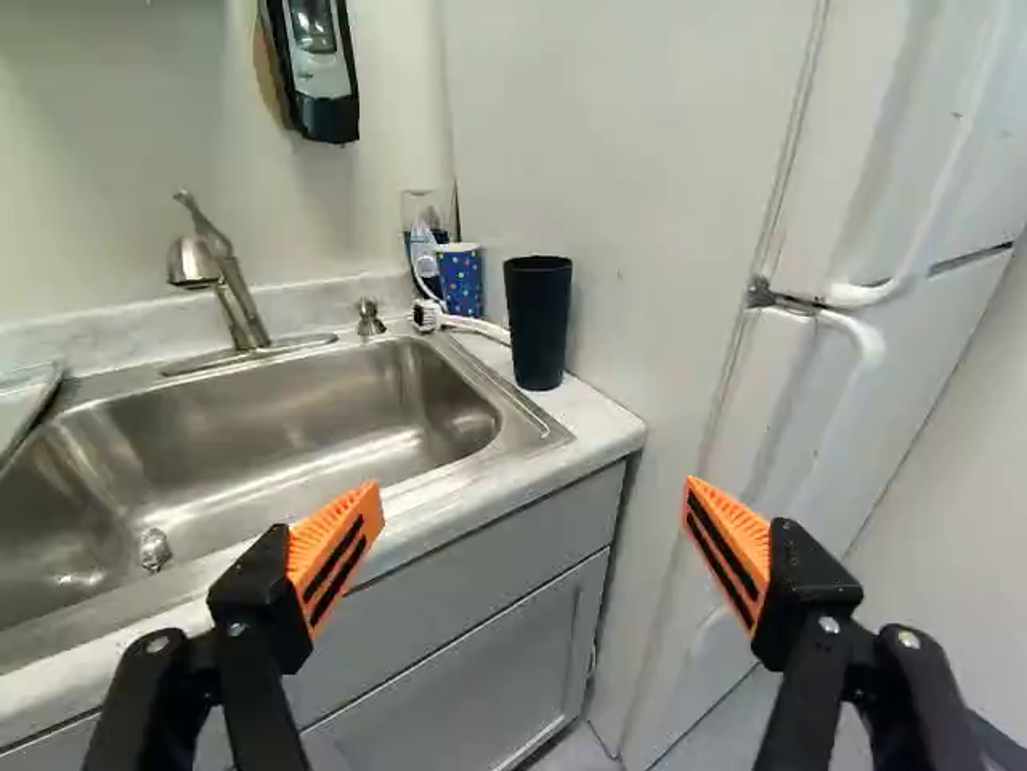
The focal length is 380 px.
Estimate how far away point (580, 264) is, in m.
0.494
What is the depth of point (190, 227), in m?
0.609
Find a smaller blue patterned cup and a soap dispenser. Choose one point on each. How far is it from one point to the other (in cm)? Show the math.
Smaller blue patterned cup: pixel (462, 280), depth: about 71.1 cm
Soap dispenser: pixel (310, 65), depth: about 53.5 cm
Gap in the image plane: about 32.0 cm
Depth gap = 71.1 - 53.5 = 17.6 cm
Total distance = sqrt(gap in the image plane^2 + depth gap^2) = sqrt(32.0^2 + 17.6^2) = 36.5 cm
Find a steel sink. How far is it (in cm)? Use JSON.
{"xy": [273, 421], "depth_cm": 64.7}
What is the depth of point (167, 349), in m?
0.632
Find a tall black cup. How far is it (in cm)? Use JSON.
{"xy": [538, 322], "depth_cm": 47.6}
